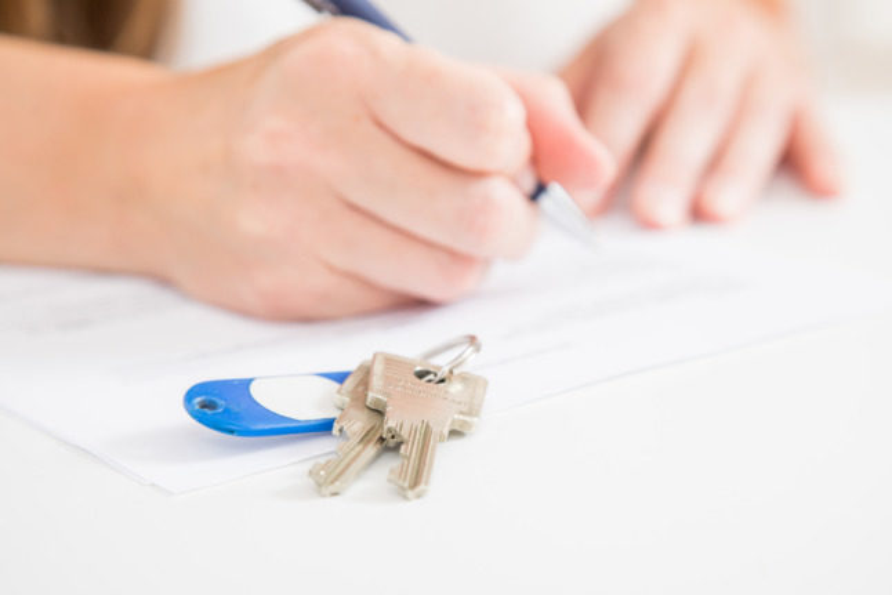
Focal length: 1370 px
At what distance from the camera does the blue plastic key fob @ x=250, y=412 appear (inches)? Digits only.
15.6

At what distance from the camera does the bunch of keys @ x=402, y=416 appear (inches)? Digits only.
15.7

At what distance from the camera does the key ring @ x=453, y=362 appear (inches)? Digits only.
16.8

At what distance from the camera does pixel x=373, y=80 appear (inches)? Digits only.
19.0

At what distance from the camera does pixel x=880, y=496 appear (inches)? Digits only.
14.9

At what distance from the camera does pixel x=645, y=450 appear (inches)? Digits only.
15.8

